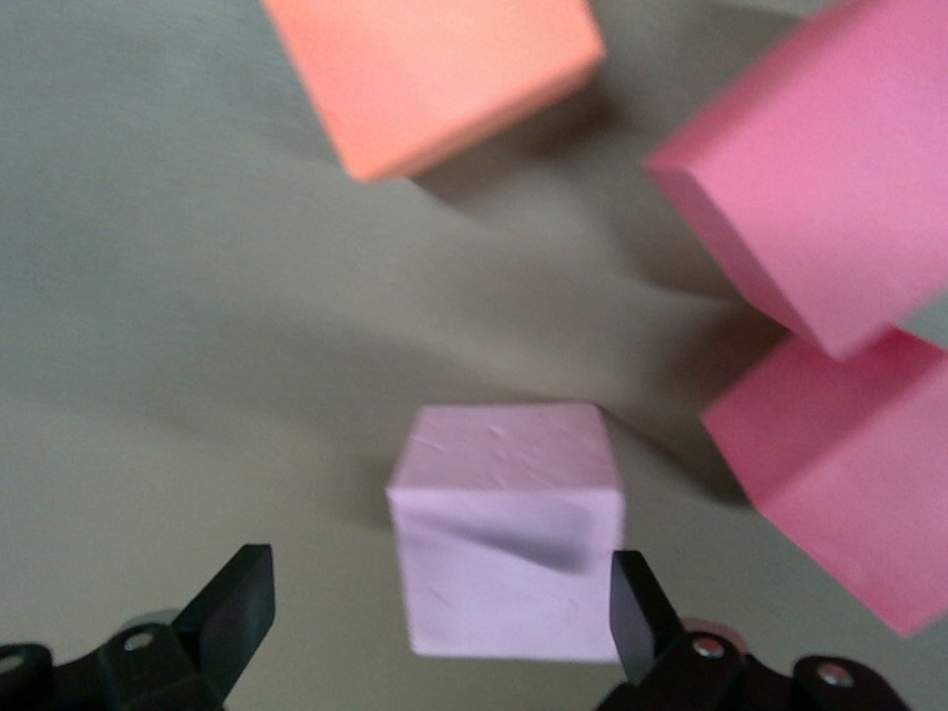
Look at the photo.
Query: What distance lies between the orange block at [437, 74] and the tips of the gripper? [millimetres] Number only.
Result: 131
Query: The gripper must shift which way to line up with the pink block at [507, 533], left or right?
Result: right
